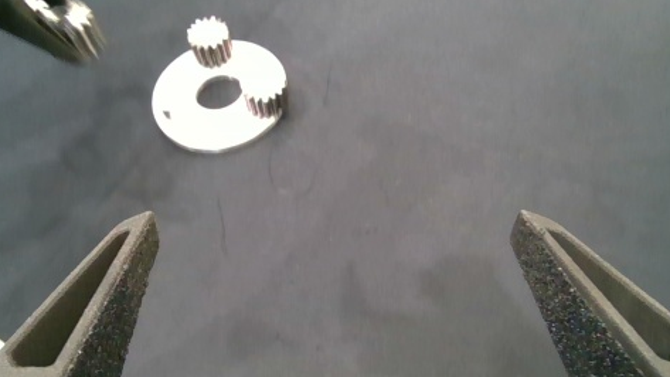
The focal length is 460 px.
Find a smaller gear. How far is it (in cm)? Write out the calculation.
Position in the image: (208, 31)
Endpoints: (191, 47), (230, 37)
Span in pixels = sqrt((230 - 191)^2 + (47 - 37)^2) = 40 px
Real span ≈ 3.9 cm
Depth = focal length * real span / span in pixels = 460 * 3.9 / 40 = 44.9 cm
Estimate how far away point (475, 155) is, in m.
0.406
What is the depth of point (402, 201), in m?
0.394
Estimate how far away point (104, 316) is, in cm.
8.9
